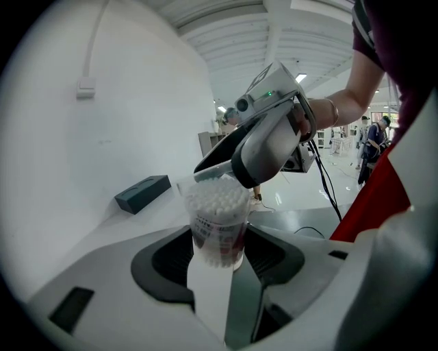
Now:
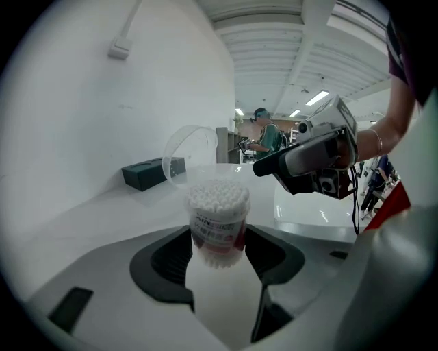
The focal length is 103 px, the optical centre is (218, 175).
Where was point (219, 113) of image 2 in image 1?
[198, 119]
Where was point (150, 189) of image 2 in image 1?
[143, 210]
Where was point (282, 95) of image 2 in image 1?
hidden
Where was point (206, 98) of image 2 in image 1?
[181, 108]
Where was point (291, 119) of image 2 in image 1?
hidden
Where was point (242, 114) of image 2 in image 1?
[225, 111]
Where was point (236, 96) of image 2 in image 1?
[214, 95]
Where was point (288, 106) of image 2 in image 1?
hidden
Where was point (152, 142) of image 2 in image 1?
[136, 166]
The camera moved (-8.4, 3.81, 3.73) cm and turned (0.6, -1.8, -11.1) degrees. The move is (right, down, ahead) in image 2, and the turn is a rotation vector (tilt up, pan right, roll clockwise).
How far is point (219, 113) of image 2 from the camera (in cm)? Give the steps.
In image 1: (198, 119)
Lens distortion: too large to triangulate
Estimated depth ≈ 114.5 cm
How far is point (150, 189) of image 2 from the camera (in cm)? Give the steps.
In image 1: (143, 210)
Lens distortion: too large to triangulate
Estimated depth ≈ 30.9 cm
